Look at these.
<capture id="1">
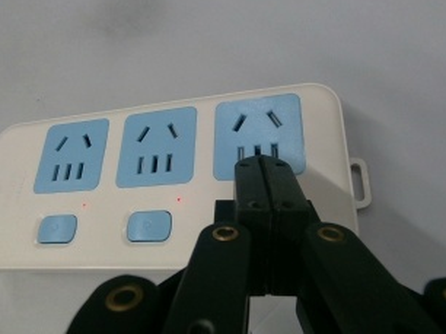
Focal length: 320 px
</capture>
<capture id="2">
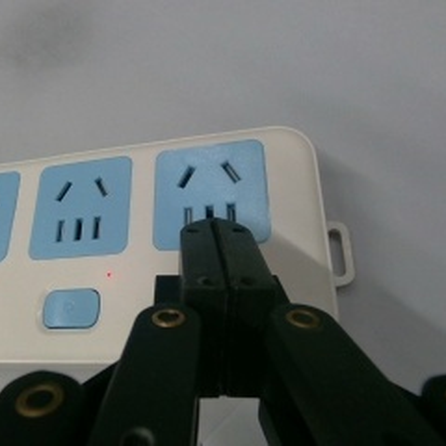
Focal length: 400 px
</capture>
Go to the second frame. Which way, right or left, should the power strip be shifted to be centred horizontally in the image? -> right
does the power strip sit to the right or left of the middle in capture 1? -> left
